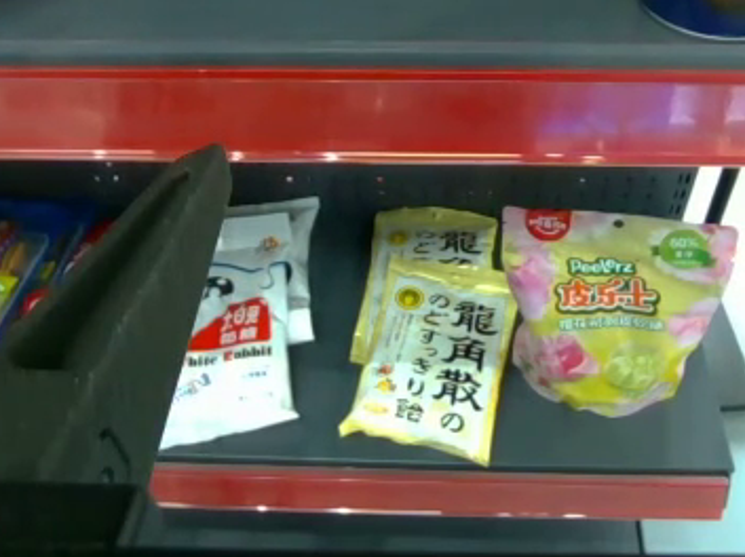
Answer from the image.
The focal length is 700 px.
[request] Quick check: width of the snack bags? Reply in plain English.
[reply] The width across the snack bags works out to 12.3 cm.
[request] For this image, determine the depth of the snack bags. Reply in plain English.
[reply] The depth of the snack bags is 67.6 cm.
